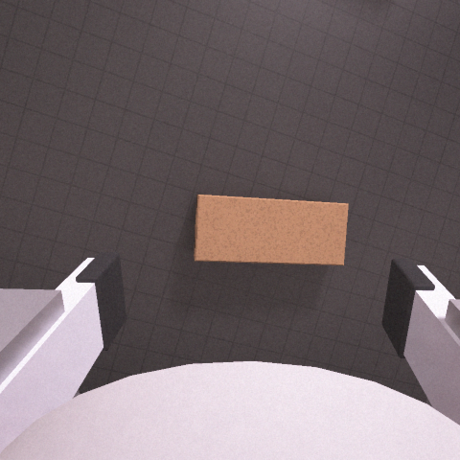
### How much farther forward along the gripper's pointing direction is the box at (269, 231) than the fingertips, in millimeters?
About 117 mm along the axis.

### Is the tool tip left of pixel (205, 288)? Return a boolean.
false

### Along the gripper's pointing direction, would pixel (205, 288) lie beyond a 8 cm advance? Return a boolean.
true

